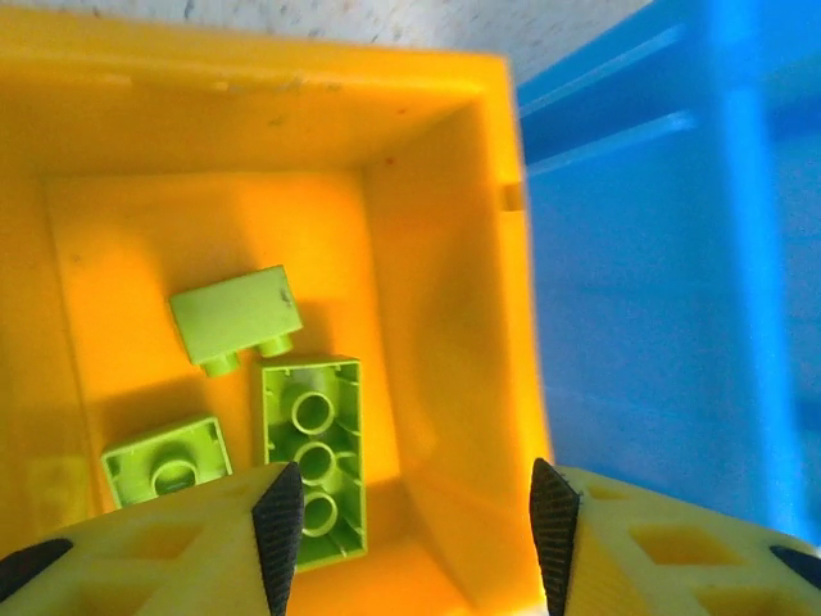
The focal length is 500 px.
(1) Would pulling the small green brick near x=240, y=313 to the right bring it closer to the centre of the photo?
Solution: yes
(2) Suppose the image is mirrored so that its top and bottom trade places. Is the small green brick near x=240, y=313 then on the left or right side?
Solution: left
